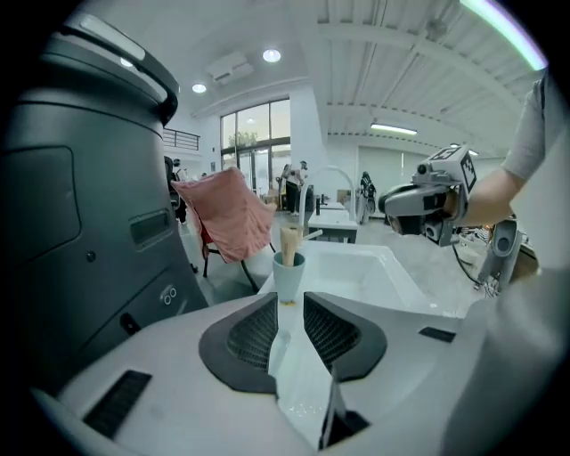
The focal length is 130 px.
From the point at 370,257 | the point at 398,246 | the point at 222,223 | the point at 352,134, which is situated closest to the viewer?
the point at 370,257

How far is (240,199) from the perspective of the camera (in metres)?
0.767

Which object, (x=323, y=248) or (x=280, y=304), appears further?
(x=323, y=248)

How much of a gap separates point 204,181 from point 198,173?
267.40 inches

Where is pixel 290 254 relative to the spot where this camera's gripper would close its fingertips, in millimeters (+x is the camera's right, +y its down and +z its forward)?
(1, 2, 165)

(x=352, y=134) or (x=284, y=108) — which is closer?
(x=352, y=134)

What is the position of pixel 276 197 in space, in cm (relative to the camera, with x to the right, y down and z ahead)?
(-36.6, -111.8, 490.4)

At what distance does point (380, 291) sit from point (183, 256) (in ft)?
2.075

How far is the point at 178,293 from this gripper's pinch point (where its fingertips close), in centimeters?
34.3

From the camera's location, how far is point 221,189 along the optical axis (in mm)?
693

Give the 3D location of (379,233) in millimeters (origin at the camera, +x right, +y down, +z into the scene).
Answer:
(2299, 159, 2928)

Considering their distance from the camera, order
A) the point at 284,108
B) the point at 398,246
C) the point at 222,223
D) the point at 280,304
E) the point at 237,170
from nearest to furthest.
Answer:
the point at 280,304, the point at 237,170, the point at 222,223, the point at 398,246, the point at 284,108

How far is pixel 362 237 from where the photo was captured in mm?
2840

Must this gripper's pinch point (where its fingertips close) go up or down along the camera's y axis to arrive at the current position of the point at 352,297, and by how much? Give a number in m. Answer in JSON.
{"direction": "down", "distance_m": 0.232}

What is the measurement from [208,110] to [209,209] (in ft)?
22.354

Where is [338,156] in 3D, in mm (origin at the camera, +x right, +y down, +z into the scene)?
(1780, -2418, 4093)

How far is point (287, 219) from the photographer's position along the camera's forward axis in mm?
3838

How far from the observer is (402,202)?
5.78 inches

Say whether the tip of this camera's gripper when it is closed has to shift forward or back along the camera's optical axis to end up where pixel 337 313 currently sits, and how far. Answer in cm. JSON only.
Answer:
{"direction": "back", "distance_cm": 3.7}

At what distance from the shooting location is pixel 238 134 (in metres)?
4.995

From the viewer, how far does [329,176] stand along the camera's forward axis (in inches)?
172.73

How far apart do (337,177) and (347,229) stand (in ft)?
12.977

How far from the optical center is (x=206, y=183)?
660 mm

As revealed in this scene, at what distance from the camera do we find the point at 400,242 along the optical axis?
2.400m

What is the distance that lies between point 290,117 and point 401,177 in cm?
451.1

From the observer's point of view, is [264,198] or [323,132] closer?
[323,132]

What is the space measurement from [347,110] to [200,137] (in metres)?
6.443
